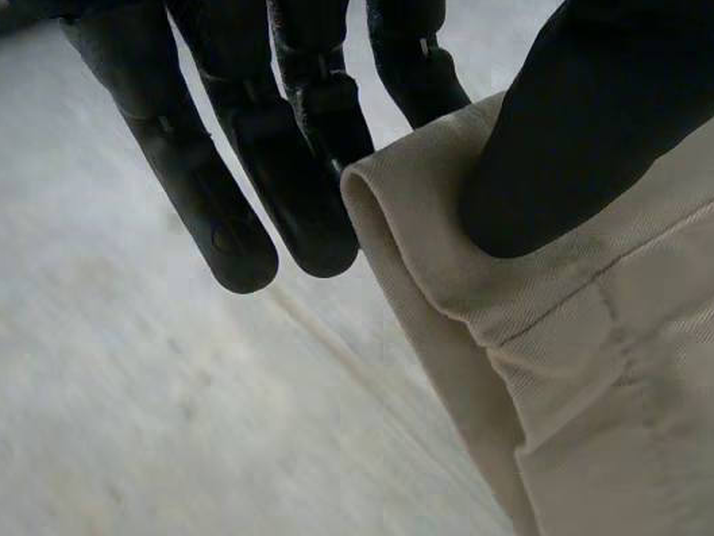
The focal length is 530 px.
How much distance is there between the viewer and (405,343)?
620 millimetres

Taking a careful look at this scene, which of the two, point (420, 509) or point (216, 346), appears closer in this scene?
point (420, 509)

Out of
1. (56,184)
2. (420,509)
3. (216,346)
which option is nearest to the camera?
(420,509)

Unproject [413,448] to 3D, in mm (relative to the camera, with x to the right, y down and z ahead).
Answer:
(59, 187, 538)

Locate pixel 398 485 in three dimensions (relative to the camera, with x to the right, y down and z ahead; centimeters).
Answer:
(4.2, 21.5, 51.6)

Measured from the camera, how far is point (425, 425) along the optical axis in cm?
55.3

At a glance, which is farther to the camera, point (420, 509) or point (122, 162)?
point (122, 162)

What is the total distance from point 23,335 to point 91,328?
0.082 metres

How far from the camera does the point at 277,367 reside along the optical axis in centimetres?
61.1

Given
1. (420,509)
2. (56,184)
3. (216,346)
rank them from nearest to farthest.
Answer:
(420,509) < (216,346) < (56,184)

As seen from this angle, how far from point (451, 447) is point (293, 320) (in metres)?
0.241

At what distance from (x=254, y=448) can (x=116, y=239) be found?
38.1 cm

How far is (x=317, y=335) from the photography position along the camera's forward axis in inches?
25.00

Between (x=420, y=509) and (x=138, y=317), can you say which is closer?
(x=420, y=509)

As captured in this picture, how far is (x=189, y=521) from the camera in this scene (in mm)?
511

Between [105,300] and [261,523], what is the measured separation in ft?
1.169

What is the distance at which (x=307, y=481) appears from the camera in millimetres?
527

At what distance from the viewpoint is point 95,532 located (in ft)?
1.682

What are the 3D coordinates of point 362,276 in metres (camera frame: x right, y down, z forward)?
(0.008, 0.011, 0.684)

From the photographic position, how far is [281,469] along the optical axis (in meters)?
0.537

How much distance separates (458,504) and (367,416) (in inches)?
5.04

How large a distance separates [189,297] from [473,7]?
0.819 m

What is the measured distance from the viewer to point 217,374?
24.05 inches
